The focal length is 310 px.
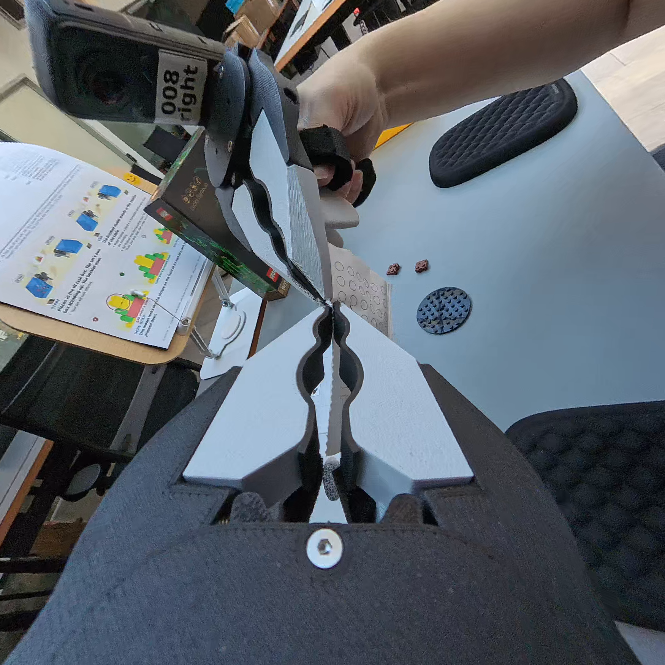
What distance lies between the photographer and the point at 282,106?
0.145 m

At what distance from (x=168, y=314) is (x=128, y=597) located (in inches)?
20.11

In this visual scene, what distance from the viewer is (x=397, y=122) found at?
0.826ft

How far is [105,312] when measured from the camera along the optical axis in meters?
0.454

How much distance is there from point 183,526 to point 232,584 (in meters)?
0.017

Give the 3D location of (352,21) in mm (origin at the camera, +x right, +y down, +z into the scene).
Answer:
(118, -1866, 1857)

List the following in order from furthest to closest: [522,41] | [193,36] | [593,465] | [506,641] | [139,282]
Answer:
[139,282] → [522,41] → [593,465] → [193,36] → [506,641]

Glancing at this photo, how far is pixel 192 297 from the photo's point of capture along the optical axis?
0.516 metres

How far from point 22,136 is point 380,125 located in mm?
5531

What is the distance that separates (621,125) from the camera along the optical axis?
0.337m

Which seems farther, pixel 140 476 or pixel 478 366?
pixel 478 366

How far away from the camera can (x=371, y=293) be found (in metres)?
0.163

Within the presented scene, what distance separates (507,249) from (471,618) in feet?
1.264

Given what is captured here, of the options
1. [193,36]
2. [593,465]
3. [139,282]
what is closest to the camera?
[193,36]

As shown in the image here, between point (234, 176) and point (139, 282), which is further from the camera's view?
point (139, 282)

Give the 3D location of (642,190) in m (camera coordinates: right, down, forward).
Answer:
(0.297, -0.135, 0.293)

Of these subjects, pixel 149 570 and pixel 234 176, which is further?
pixel 234 176

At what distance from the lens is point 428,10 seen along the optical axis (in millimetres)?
225

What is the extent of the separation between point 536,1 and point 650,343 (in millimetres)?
268

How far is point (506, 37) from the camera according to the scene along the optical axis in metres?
0.230

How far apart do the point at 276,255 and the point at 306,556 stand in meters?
0.139

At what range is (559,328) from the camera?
0.924ft

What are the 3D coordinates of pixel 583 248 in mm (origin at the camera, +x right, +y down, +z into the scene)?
(248, -83, 302)
